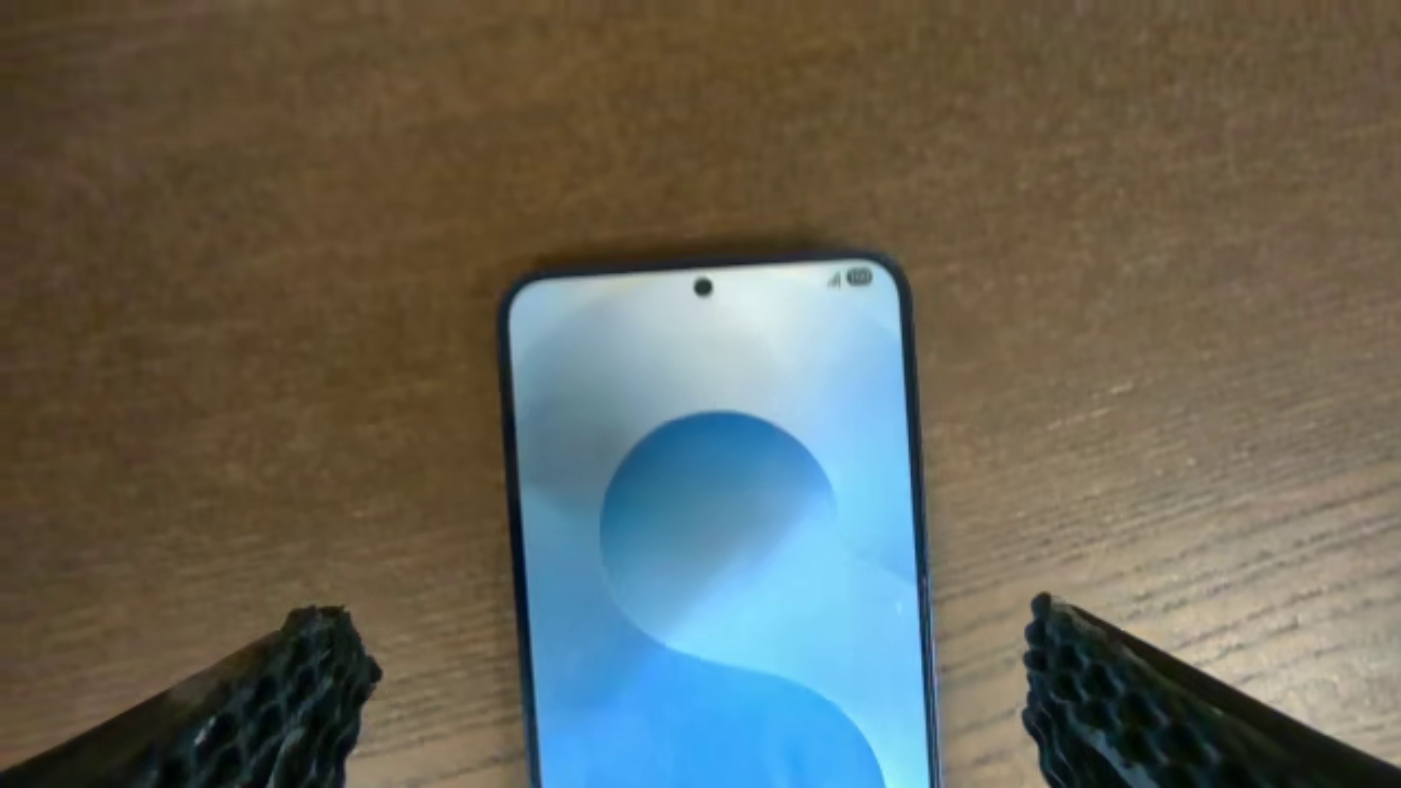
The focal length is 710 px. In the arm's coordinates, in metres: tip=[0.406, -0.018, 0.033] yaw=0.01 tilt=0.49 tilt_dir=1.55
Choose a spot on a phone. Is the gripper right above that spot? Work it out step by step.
Phone: pixel (712, 504)
Going straight down, the gripper lands at: (693, 589)
Gap right in the picture ≈ 0.003 m
Gap up in the picture ≈ 0.015 m
Picture right, in the arm's axes = (cos(yaw), sin(yaw)) = (cos(0.01), sin(0.01)) = (1.000, 0.010)
Picture up, in the arm's axes = (-sin(yaw), cos(yaw)) = (-0.010, 1.000)
Move = gap right × picture right + gap up × picture up = 0.003 × (1.000, 0.010) + 0.015 × (-0.010, 1.000) = (0.003, 0.015) m
New position = tip + move = (0.406, -0.018) + (0.003, 0.015) = (0.409, -0.003) m
Distance to move = √(0.003² + 0.015²) = 0.015 m
Lined up (within 0.02 m)? 0.015 < 0.02, so yes
